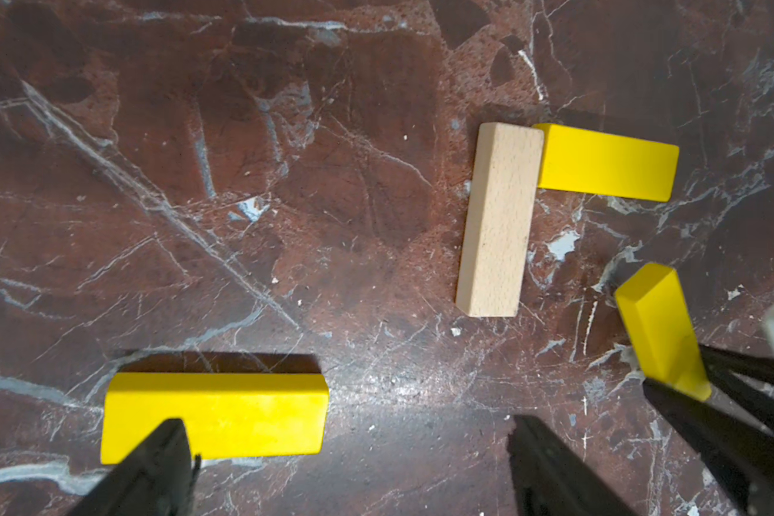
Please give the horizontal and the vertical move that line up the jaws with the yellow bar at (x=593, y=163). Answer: right: 5.0 in and up: 0.7 in
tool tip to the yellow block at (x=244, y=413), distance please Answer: 3.6 in
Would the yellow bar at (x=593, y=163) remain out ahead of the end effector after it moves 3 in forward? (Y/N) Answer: Y
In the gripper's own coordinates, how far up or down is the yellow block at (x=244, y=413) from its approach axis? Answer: down: 2.3 in
